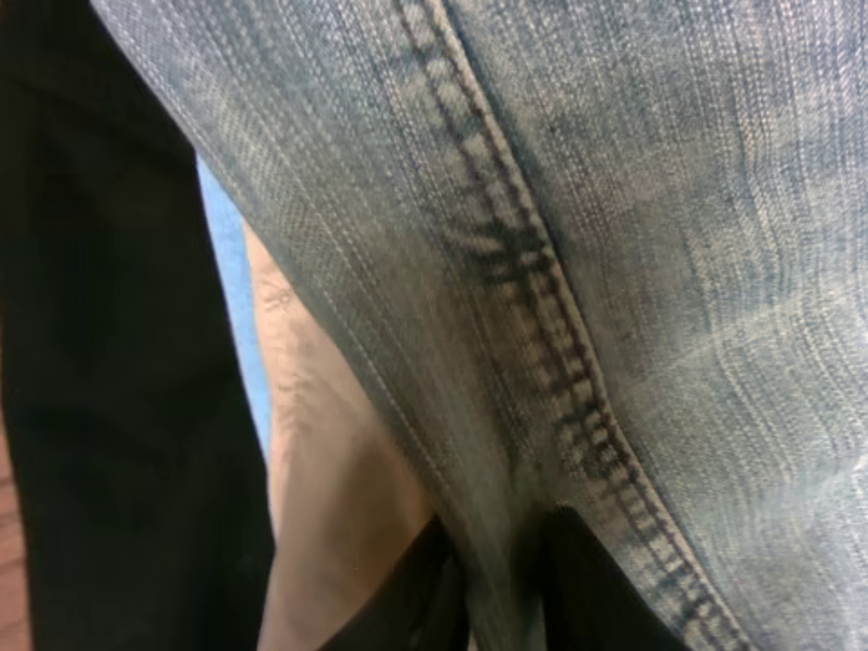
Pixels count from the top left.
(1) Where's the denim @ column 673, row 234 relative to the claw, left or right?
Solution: Right
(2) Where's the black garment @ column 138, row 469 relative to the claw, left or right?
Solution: Left
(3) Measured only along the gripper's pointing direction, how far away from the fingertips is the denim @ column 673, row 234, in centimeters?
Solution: 1.9 cm
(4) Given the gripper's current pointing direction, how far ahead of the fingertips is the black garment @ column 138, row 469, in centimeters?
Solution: 2.6 cm
